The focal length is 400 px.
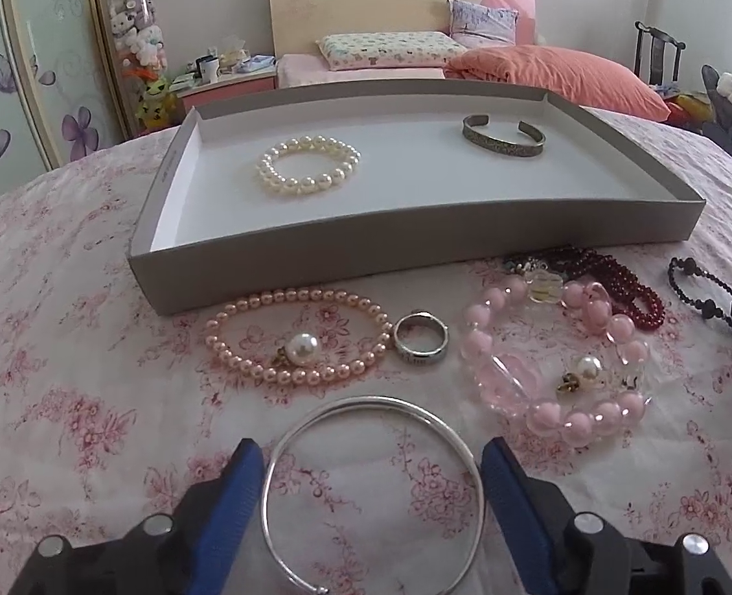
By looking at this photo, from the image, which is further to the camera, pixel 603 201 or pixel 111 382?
pixel 603 201

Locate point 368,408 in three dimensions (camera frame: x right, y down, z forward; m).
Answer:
(0.001, 0.037, 0.131)

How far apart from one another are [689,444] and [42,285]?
0.35m

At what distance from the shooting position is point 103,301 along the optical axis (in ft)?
0.56

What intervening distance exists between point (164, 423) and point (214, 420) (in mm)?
20

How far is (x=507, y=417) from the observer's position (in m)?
0.13

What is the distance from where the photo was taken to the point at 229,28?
1634mm

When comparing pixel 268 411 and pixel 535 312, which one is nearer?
pixel 268 411

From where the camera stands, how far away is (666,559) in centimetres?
5.3

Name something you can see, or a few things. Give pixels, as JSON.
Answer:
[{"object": "pink glass bead bracelet", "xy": [558, 366]}, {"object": "silver ring", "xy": [422, 340]}, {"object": "white pearl bracelet", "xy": [309, 166]}, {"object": "thin silver bangle", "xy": [376, 509]}, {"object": "dark red bead strand", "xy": [622, 288]}, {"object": "pink pearl bracelet", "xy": [298, 340]}]

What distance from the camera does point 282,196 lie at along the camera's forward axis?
0.738 ft

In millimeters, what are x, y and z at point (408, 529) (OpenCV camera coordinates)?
(12, 67, 102)

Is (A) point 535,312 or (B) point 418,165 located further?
(B) point 418,165

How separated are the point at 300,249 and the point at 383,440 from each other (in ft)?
0.26

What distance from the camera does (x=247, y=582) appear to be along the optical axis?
0.294 ft

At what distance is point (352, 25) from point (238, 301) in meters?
2.12

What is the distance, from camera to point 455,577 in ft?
0.30

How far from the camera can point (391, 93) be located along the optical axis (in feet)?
1.02
